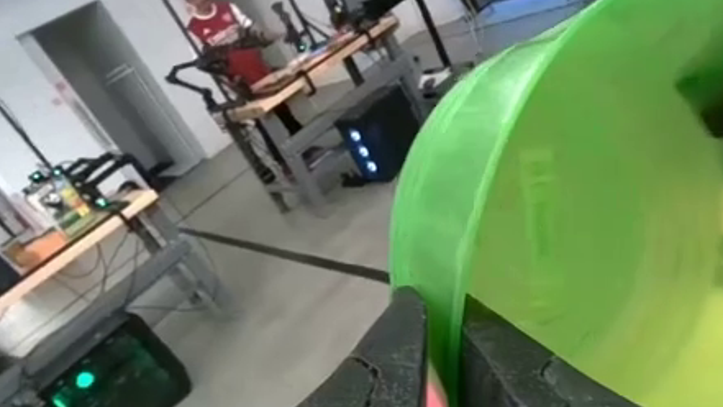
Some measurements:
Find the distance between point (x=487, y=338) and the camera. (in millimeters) From the viewpoint of this photo, point (x=487, y=338) is 80 millimeters away.
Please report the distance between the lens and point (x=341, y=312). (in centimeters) Looking through the camera, point (x=341, y=312) is about 263.8 centimeters away.
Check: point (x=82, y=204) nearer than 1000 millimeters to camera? No.
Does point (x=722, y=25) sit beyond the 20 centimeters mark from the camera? No.
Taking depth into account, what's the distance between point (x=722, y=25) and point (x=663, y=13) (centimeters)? Going straight from point (x=722, y=25) to point (x=663, y=13) covers 1.9 centimeters.
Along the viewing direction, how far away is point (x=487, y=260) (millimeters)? From the viewpoint of this photo, point (x=487, y=260) is 138 millimeters away.
